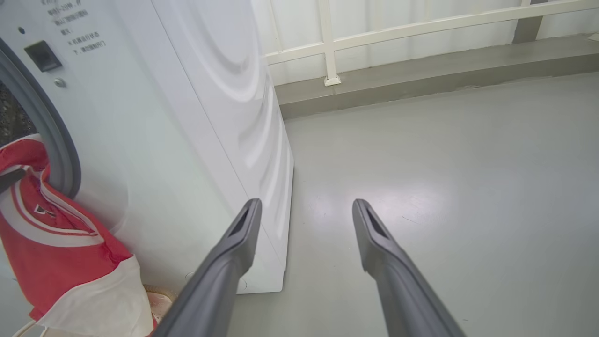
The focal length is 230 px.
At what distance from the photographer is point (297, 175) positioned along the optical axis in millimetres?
710

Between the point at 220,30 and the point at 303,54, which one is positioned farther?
the point at 303,54

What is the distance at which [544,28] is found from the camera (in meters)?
0.92

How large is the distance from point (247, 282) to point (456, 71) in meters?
1.00

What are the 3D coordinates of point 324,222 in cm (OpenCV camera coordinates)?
(6.4, 13.5, 55.7)

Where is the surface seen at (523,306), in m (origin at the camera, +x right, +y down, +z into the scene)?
(0.362, 0.224, 0.346)

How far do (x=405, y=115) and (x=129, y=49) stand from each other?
82.7 cm

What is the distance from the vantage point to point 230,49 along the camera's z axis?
0.34 meters

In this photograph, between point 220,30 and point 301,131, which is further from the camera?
point 301,131

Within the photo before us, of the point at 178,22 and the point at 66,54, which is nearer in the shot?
the point at 66,54

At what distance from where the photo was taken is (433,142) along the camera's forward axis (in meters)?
0.68

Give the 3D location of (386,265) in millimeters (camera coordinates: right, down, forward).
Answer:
(27, 30, 69)

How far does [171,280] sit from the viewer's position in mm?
410

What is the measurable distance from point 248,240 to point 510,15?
49.78 inches

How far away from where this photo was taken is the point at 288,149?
0.68 m

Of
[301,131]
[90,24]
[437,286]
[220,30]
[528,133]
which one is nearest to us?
[90,24]

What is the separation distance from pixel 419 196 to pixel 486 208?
134mm

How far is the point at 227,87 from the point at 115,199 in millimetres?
207

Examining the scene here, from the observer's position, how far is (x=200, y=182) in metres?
0.25

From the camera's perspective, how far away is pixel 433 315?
0.177 ft

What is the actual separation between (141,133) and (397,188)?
55.2 cm

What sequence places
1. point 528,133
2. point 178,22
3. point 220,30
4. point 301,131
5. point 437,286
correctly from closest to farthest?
point 178,22, point 220,30, point 437,286, point 528,133, point 301,131

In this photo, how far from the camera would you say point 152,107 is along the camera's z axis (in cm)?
19.3
